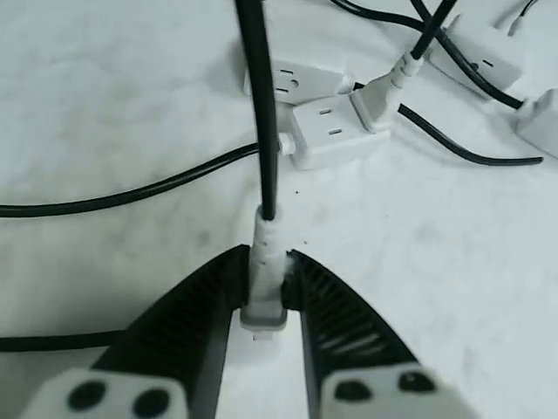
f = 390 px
Please report the distance between the lens and the point at (498, 46). Answer: approx. 22.8 cm
Please report the distance between the lens and the white rectangular outlet socket near (336, 131). Answer: approx. 19.5 cm
Please report the distance between the lens and the white two-prong plug near (264, 307). Answer: approx. 12.7 cm
Please report the distance between the lens and the point at (353, 368). Answer: approx. 8.2 cm
Please report the distance between the lens and the point at (211, 242). Answer: approx. 18.2 cm
